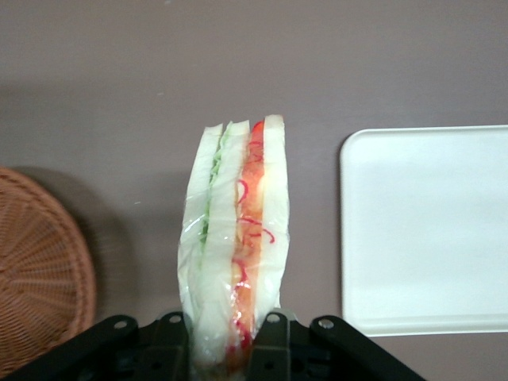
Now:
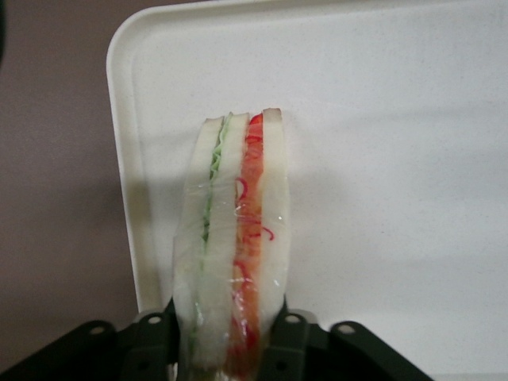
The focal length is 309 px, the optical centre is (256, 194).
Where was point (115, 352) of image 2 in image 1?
on the gripper
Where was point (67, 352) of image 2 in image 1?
on the gripper
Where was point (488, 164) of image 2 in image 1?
out of view
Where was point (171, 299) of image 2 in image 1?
on the gripper
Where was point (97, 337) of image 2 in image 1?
on the gripper
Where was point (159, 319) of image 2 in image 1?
on the gripper
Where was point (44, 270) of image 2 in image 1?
hidden
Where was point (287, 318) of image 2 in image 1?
on the gripper
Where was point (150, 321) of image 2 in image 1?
on the gripper
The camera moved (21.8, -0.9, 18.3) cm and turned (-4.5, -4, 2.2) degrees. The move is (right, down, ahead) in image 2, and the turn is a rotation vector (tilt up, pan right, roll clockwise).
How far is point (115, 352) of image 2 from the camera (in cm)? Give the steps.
In image 1: it moves with the camera, so can't triangulate
Estimated depth ≈ 10.5 cm
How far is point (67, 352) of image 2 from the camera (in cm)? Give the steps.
In image 1: it moves with the camera, so can't triangulate
Estimated depth ≈ 9.6 cm
